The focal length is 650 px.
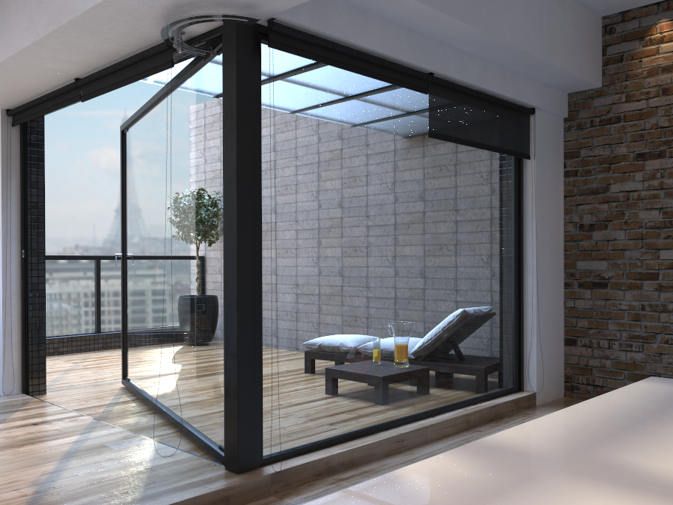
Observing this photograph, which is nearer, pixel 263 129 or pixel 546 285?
pixel 263 129

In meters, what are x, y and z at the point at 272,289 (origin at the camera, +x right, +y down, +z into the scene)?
(-0.31, 0.18, 3.12)

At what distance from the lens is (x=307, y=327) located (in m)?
3.28

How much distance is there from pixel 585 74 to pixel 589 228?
112cm

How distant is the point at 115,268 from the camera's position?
7501 millimetres

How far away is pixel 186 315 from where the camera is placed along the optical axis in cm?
368

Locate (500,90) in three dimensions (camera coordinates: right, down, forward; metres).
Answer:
(1.08, -1.06, 4.35)

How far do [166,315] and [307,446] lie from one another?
134cm

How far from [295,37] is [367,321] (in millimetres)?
1533

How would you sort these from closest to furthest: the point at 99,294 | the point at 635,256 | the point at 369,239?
1. the point at 369,239
2. the point at 635,256
3. the point at 99,294

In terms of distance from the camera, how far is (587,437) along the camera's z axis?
918mm

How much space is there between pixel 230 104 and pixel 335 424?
1.70 metres

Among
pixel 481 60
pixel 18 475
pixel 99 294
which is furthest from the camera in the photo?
pixel 99 294

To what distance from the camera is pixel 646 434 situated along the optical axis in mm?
934

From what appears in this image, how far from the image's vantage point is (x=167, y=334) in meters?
4.02

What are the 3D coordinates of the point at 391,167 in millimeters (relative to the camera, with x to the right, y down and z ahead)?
(315, -489, 3781)

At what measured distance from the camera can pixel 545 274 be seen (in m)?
4.87

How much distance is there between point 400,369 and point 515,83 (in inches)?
83.7

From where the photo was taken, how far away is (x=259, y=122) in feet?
10.00

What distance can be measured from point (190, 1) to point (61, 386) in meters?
3.56

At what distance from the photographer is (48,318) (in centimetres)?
693

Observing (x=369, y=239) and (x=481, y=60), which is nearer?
(x=369, y=239)

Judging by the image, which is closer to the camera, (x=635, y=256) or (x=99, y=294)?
(x=635, y=256)
